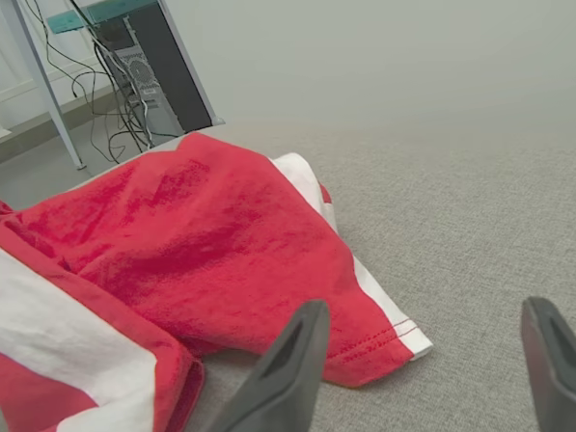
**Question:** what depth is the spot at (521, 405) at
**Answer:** 16.5 cm

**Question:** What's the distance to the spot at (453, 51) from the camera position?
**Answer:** 70.3 cm

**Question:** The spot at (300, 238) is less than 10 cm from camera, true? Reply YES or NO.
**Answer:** NO

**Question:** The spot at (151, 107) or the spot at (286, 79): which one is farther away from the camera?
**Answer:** The spot at (151, 107)

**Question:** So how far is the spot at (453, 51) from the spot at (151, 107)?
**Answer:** 112.3 cm

